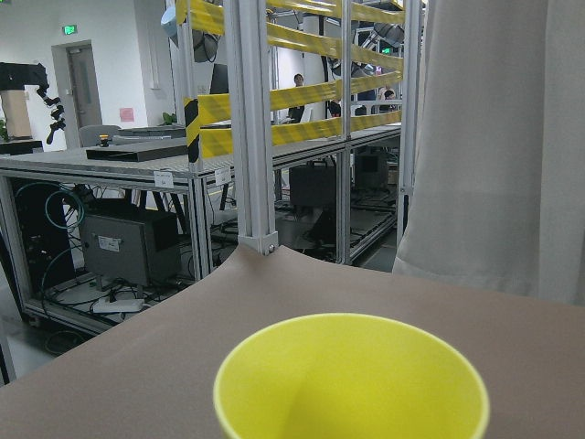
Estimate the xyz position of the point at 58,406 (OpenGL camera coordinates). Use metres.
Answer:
(-0.157, -0.124, -0.284)

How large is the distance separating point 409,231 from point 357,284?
0.490 metres

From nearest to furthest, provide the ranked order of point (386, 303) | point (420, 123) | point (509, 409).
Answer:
point (509, 409), point (386, 303), point (420, 123)

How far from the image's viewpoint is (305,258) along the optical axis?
564mm

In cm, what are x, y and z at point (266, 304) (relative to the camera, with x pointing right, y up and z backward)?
(-2.6, -8.2, -42.0)

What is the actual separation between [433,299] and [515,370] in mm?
121

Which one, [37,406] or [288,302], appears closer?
[37,406]

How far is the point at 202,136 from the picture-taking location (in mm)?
1256

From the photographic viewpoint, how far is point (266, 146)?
542 millimetres

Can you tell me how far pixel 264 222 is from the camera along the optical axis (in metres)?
0.560

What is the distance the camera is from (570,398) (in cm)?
27.1

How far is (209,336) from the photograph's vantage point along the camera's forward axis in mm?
365

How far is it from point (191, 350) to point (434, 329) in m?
0.204

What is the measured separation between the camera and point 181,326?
1.258ft

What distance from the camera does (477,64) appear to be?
0.753m

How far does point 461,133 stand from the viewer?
79.9 cm

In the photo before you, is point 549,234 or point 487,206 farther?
point 487,206

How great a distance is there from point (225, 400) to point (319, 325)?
0.048m

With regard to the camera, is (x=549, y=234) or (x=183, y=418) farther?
(x=549, y=234)

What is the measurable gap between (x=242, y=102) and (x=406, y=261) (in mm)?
562

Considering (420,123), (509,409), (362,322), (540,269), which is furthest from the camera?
(420,123)

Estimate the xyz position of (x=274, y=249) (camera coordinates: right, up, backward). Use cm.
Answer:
(-2.5, -3.8, -58.5)

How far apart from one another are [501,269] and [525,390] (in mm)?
600
